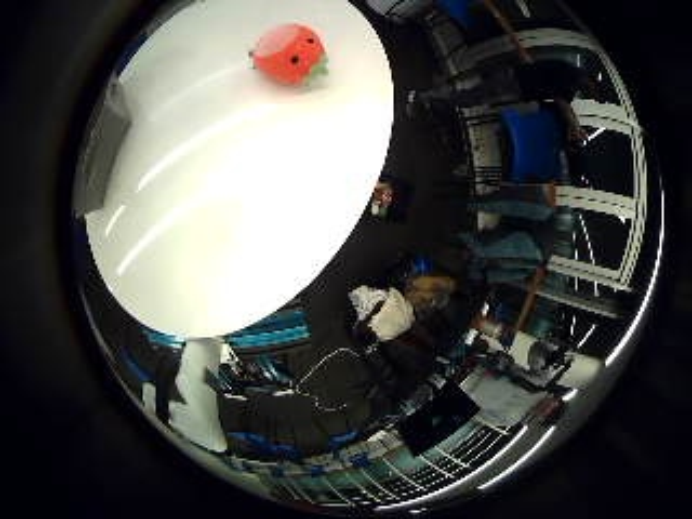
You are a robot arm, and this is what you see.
- the spot at (392, 314) z distance from camera: 39.6in
- range to the spot at (234, 295): 9.2in
- camera depth of the spot at (370, 87): 12.0in
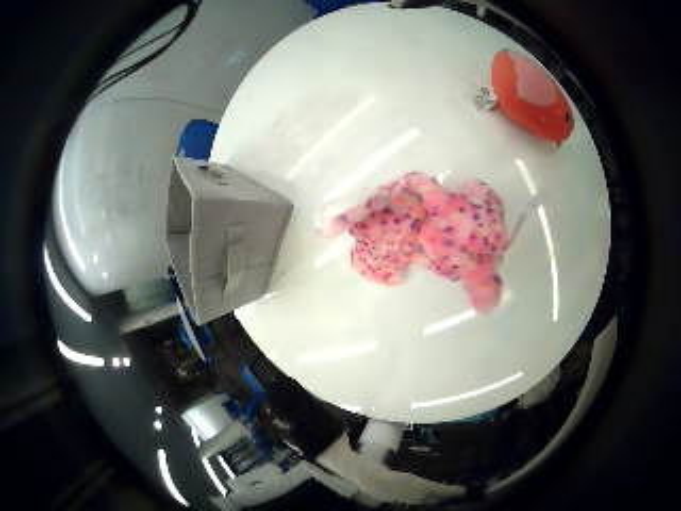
- the spot at (426, 233) z distance from camera: 4.3in
- range to the spot at (392, 152): 6.9in
- camera depth of the spot at (256, 147): 11.5in
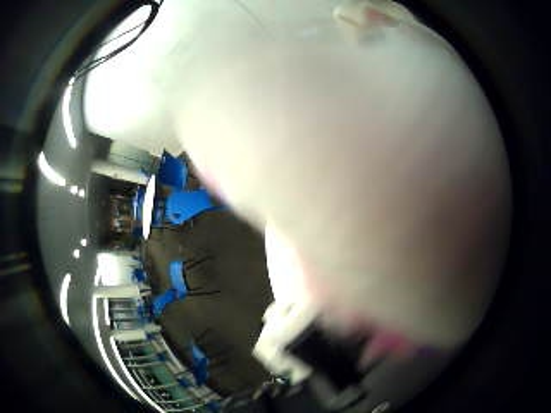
- the spot at (224, 315) z distance from camera: 56.4in
- range to the spot at (245, 236): 58.0in
- camera depth of the spot at (191, 302): 71.8in
